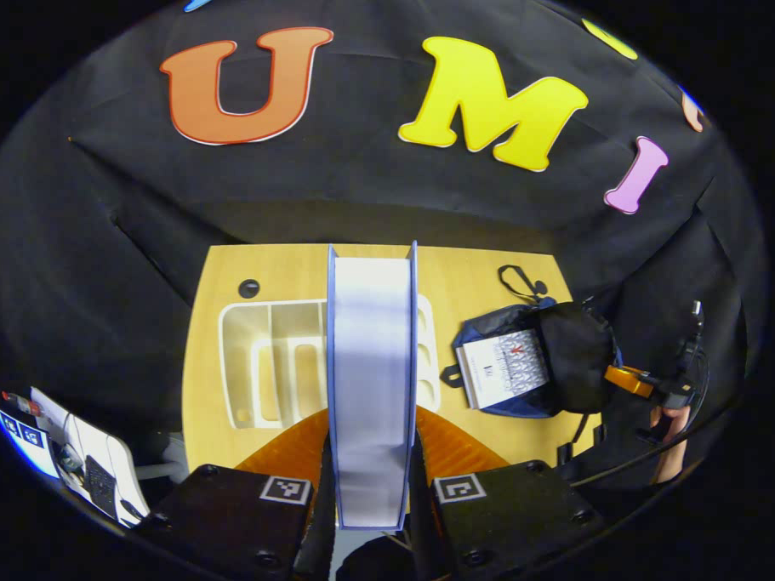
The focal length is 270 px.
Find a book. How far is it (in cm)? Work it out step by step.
Location: (372, 384)
Opposite edges: (327, 388), (416, 388)
Apparent size = 416 - 327 = 89 px
Physical size ≈ 4.1 cm
Distance from the camera = focal length · physical size / apparent size = 270 · 4.1 / 89 = 12.4 cm
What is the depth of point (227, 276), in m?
0.604
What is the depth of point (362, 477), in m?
0.107
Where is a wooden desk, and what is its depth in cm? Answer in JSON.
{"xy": [207, 343], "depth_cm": 51.1}
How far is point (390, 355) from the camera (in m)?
0.121
